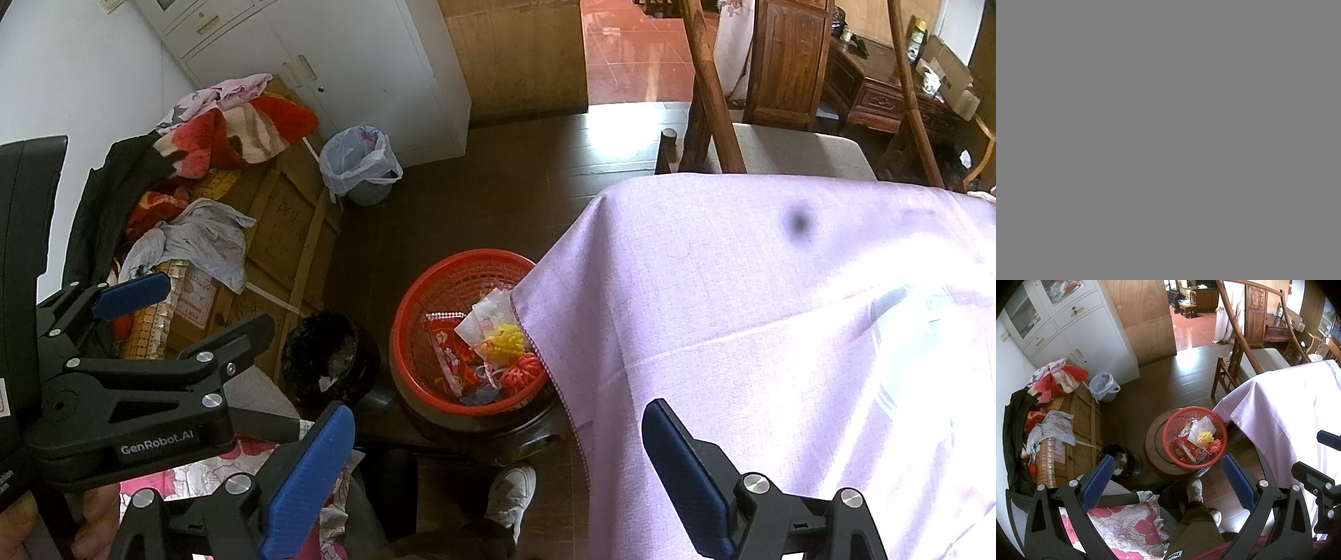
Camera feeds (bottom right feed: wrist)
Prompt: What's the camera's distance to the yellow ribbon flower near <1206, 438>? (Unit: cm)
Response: I'd estimate 42.7 centimetres.

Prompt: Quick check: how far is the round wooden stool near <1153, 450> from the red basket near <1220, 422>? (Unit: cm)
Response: 34.1 centimetres or so.

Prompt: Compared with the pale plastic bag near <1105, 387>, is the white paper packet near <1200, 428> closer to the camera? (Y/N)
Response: Y

